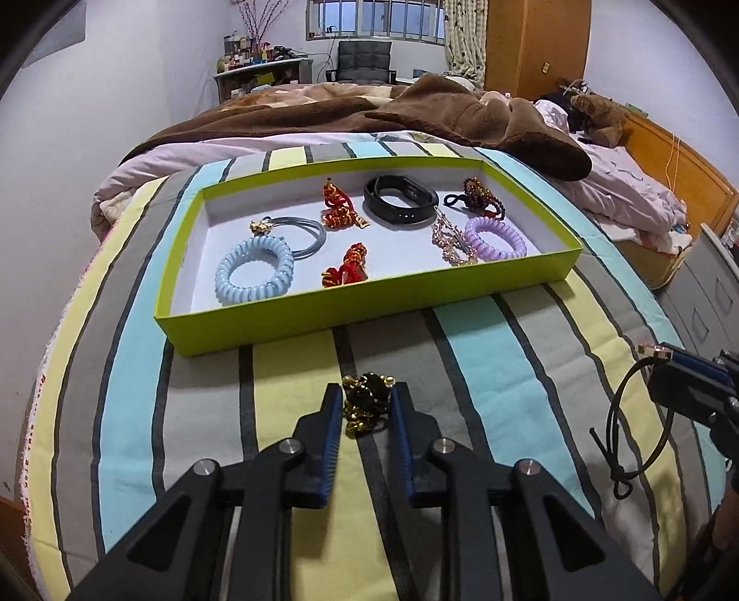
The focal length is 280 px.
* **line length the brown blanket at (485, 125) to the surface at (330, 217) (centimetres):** 54
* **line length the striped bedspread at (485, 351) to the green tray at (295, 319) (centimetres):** 10
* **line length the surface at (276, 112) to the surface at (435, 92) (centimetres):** 42
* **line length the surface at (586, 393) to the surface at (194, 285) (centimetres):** 26
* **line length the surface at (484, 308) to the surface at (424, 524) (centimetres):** 13
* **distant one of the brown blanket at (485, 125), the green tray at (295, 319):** brown blanket
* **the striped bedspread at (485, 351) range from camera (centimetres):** 14
